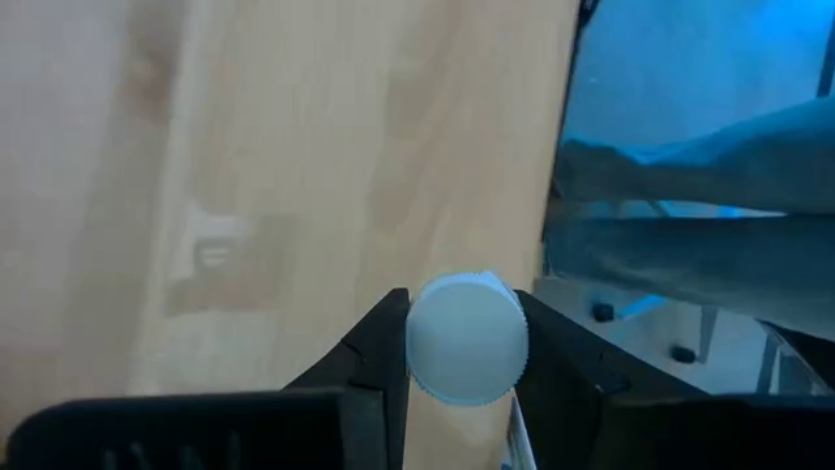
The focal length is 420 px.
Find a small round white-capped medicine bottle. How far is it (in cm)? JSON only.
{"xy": [466, 341], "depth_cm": 8.7}
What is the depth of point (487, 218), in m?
0.238
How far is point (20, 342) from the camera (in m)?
0.211
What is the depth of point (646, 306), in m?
1.323
